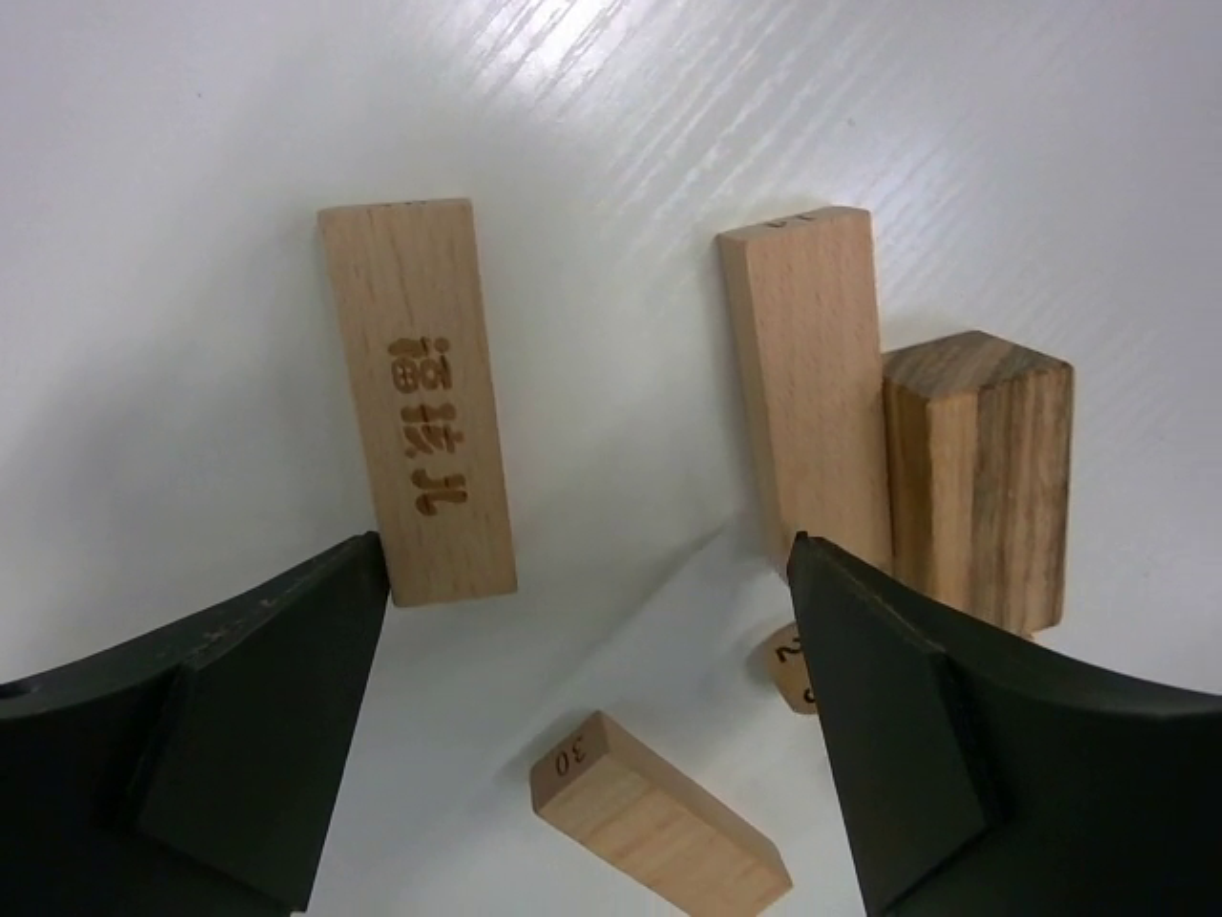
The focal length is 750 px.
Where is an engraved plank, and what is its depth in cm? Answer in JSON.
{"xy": [417, 402], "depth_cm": 12.8}
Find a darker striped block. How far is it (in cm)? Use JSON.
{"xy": [978, 478], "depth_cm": 13.8}
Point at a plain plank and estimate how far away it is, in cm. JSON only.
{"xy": [806, 383], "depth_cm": 14.1}
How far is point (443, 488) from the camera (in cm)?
13.5
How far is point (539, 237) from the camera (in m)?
0.135
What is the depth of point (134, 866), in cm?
7.4
